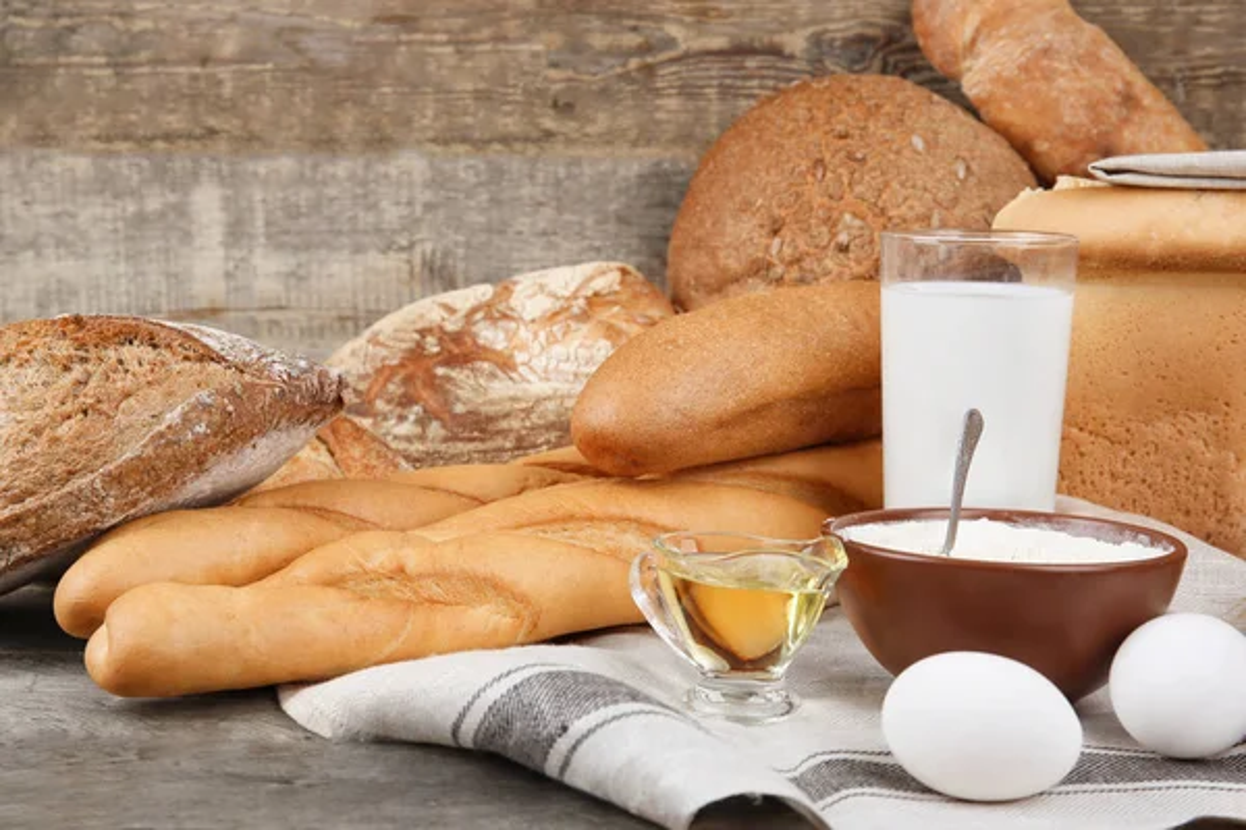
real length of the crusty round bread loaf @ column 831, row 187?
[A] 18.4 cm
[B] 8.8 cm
A
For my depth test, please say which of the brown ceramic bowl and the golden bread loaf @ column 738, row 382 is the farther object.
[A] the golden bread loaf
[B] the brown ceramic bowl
A
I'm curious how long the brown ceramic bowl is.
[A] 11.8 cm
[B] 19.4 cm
A
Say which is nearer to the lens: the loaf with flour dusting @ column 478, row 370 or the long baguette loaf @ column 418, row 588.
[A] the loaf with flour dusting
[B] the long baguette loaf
B
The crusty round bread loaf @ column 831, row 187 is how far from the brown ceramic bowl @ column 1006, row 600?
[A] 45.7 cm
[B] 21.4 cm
A
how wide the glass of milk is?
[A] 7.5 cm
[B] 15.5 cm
A
